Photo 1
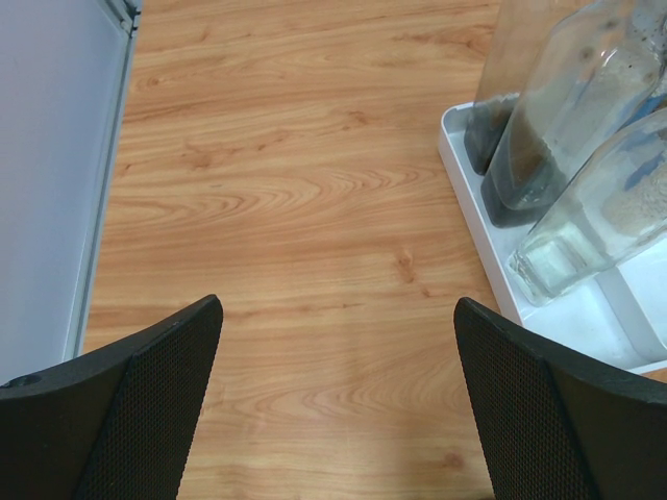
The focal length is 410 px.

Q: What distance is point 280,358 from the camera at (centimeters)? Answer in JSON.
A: {"result_cm": 37.1}
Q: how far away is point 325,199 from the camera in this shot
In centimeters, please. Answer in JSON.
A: {"result_cm": 42.2}
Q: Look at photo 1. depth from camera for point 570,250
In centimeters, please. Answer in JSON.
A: {"result_cm": 26.3}
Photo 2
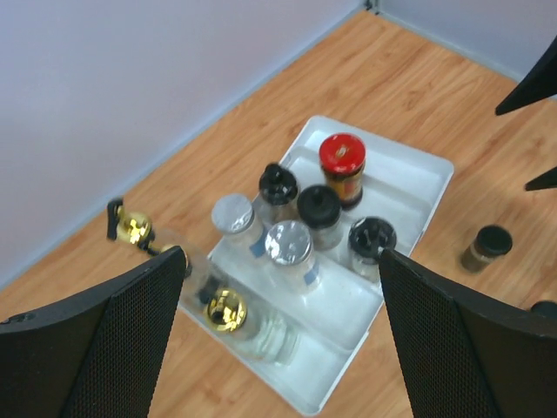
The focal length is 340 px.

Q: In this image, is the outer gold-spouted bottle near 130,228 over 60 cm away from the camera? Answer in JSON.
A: {"result": false}
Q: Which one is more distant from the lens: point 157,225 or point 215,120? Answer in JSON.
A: {"result": "point 215,120"}
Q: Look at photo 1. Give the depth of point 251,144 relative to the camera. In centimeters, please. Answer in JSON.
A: {"result_cm": 45.6}
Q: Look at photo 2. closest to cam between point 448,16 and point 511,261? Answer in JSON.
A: {"result": "point 511,261"}
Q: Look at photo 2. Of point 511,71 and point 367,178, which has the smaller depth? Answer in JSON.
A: {"result": "point 367,178"}
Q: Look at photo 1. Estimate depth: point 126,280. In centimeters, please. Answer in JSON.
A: {"result_cm": 41.7}
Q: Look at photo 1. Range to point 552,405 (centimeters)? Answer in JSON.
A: {"result_cm": 8.2}
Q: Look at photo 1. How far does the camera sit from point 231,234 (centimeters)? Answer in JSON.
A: {"result_cm": 42.1}
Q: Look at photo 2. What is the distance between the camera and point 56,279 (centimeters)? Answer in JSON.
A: {"result_cm": 62.8}
